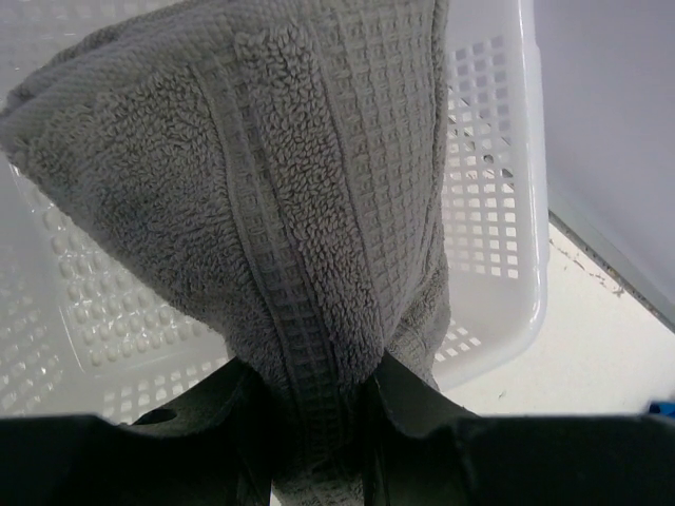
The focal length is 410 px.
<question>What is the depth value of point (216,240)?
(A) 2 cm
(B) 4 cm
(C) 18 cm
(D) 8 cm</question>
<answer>(D)</answer>
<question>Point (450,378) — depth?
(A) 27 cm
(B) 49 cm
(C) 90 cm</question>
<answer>(A)</answer>
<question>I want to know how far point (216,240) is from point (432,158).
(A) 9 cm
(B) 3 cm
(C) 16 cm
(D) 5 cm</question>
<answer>(D)</answer>
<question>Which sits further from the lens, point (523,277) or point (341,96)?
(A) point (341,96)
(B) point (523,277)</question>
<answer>(B)</answer>
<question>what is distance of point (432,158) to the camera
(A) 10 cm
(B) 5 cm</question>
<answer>(A)</answer>
